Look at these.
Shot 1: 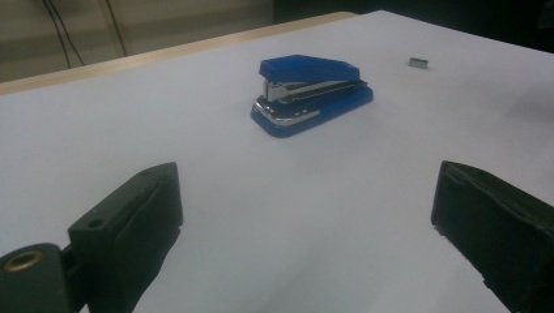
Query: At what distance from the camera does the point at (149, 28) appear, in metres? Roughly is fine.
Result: Looks like 1.34 meters.
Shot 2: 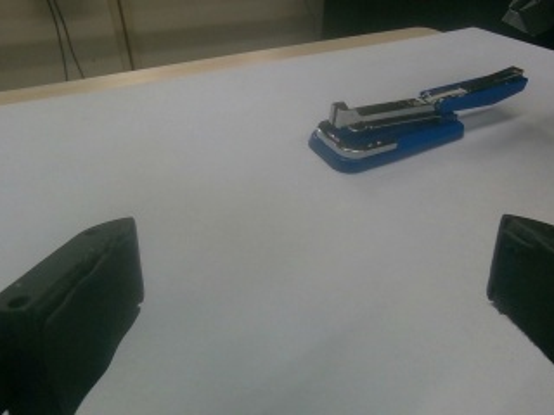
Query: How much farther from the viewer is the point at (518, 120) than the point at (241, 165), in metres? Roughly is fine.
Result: That's about 0.07 meters.
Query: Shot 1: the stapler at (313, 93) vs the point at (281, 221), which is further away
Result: I'd go with the stapler at (313, 93).
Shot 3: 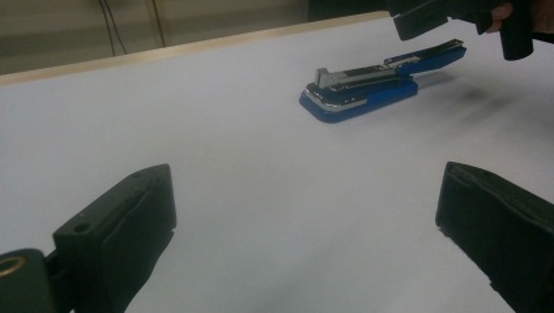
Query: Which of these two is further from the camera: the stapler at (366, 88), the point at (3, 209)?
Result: The stapler at (366, 88) is deeper.
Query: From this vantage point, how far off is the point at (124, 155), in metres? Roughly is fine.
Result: Looks like 0.23 meters.
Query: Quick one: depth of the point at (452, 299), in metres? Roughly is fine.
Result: Maybe 0.15 meters.
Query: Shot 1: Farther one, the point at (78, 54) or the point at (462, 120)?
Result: The point at (78, 54) is deeper.
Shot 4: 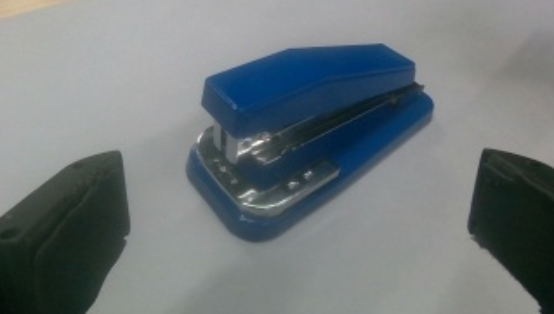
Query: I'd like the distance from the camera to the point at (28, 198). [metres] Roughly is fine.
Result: Maybe 0.07 meters.
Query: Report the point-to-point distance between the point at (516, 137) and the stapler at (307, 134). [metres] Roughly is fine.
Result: I get 0.13 meters.
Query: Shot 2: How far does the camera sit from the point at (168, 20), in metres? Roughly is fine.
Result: Estimated at 1.39 meters.
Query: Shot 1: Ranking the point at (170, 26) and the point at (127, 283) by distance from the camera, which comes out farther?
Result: The point at (170, 26) is the farther one.
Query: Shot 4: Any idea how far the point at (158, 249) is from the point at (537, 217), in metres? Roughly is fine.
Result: Roughly 0.12 meters in a straight line.
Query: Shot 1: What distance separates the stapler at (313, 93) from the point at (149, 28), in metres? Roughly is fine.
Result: It's about 1.37 meters.
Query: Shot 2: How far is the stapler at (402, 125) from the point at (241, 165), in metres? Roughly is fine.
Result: It's about 0.13 meters.
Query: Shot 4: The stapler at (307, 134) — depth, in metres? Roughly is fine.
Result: The stapler at (307, 134) sits about 0.16 meters away.
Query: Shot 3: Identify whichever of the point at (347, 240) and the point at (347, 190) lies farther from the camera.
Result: The point at (347, 190), I'd say.
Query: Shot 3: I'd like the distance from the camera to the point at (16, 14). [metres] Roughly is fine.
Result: Close to 1.01 meters.
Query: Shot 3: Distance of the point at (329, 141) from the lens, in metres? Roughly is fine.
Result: Maybe 0.25 meters.
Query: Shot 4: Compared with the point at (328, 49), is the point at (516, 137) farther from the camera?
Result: Yes
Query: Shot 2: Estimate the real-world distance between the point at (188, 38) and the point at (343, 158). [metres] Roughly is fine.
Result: Somewhere around 1.40 meters.
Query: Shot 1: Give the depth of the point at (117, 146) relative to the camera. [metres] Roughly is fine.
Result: That's 0.25 meters.
